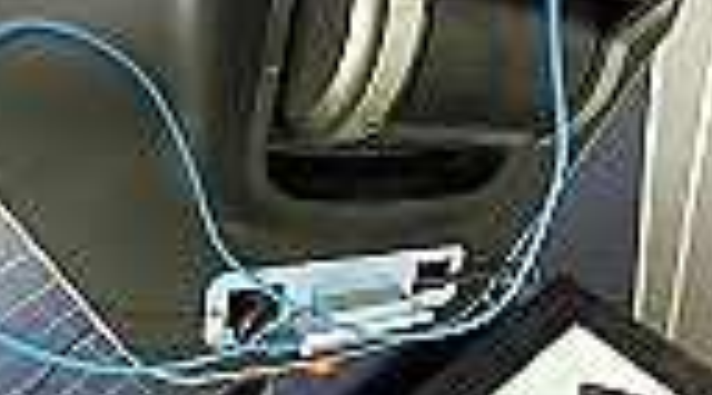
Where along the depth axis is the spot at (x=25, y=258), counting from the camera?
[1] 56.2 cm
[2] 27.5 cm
1
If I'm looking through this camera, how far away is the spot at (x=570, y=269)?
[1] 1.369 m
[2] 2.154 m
1
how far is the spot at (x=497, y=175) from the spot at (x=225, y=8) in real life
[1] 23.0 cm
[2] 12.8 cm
1
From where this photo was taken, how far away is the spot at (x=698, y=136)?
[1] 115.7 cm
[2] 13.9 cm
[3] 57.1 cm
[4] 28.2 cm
1
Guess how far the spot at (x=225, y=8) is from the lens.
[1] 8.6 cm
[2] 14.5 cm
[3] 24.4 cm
3
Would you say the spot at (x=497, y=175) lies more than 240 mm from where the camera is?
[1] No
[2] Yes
2
